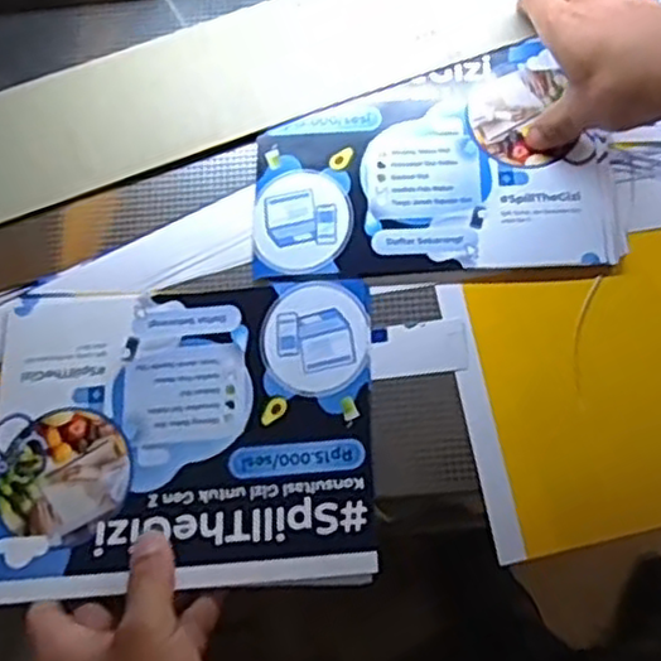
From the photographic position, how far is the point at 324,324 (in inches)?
19.24

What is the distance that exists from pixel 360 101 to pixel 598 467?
10.31 inches

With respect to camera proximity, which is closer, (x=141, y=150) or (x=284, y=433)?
(x=284, y=433)

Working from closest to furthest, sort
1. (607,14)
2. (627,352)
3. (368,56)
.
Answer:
(607,14) < (627,352) < (368,56)

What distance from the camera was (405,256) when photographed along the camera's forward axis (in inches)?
19.19

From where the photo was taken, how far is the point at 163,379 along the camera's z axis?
0.499m

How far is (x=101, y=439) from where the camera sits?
49.7cm

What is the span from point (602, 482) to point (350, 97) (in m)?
0.277

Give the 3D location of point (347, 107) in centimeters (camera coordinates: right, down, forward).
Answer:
(1.1, -14.2, 51.0)

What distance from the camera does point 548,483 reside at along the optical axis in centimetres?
45.6

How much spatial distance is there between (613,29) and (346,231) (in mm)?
194

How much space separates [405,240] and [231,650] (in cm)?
50.3

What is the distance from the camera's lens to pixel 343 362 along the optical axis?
19.03 inches

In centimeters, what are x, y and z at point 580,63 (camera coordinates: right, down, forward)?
(13.1, -13.9, 40.2)

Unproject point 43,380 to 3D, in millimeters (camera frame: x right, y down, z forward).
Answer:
(-163, 25, 508)

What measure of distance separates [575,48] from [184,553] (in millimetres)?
338

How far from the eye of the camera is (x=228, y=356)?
1.624 ft

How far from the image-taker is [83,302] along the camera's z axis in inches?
20.15

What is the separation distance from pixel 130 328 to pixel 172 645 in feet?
0.588

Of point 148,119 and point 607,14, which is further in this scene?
point 148,119

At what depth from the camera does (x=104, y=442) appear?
49.6 centimetres

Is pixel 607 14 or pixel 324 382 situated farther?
pixel 324 382

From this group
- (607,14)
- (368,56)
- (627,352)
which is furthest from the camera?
(368,56)
